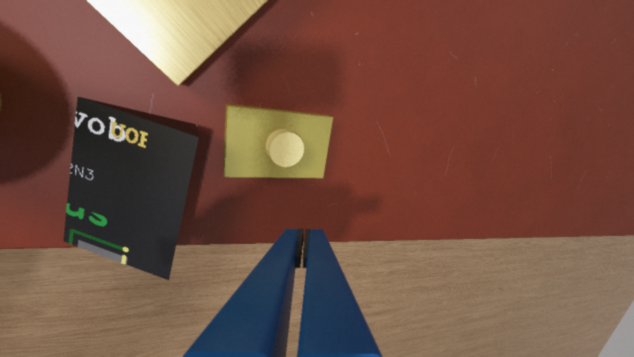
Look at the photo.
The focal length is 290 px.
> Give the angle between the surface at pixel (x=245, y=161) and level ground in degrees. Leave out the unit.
0
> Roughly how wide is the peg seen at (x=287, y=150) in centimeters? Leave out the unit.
2.1
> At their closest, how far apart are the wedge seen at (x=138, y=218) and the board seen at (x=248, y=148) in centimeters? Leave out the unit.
1.6
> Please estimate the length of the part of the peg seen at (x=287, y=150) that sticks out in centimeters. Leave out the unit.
1.1
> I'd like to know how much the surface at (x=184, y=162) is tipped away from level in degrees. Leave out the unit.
31
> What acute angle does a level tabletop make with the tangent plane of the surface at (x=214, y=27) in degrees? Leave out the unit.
0
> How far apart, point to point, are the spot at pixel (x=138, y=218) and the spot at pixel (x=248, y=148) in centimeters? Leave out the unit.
7.0
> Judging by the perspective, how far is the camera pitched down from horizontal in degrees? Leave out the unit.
59
